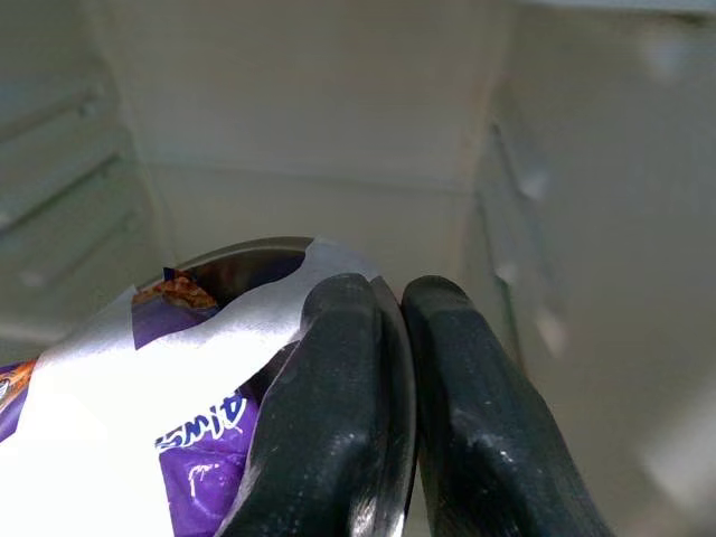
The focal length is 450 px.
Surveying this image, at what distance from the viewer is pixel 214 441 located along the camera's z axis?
99 mm

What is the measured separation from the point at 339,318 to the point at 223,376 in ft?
0.15

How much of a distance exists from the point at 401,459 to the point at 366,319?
2.3 cm

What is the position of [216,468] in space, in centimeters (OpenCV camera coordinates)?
(-2.9, 4.3, 9.5)

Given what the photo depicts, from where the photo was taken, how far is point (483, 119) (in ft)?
1.20

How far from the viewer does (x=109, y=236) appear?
0.43 metres

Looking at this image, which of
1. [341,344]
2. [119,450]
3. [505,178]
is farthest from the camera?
[505,178]

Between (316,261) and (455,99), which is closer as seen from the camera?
(316,261)

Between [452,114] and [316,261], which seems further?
[452,114]

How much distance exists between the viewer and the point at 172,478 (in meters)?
0.10

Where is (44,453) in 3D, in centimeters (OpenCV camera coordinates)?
(-7.2, 4.4, 10.3)

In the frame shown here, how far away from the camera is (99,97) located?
0.40 meters

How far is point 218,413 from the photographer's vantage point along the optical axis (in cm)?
10.1

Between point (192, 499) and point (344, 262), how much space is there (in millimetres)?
68

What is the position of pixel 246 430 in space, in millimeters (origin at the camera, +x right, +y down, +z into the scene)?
(-24, 36, 97)

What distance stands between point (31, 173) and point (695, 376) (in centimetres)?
42.4

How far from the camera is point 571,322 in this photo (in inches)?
7.49

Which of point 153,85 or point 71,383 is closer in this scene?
point 71,383

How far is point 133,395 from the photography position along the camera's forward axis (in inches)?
4.26

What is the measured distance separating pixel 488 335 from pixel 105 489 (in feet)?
0.29

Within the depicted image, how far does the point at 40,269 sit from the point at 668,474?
0.42 meters

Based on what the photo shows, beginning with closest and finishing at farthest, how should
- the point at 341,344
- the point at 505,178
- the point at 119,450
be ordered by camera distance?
the point at 341,344
the point at 119,450
the point at 505,178

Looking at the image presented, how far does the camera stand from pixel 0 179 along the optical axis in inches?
12.82
